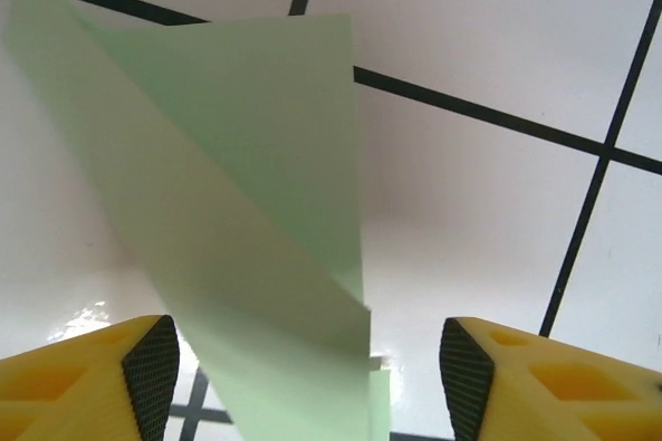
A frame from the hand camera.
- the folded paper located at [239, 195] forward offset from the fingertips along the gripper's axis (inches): 1.1
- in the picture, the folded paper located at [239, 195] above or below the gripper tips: above
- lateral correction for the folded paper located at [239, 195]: left
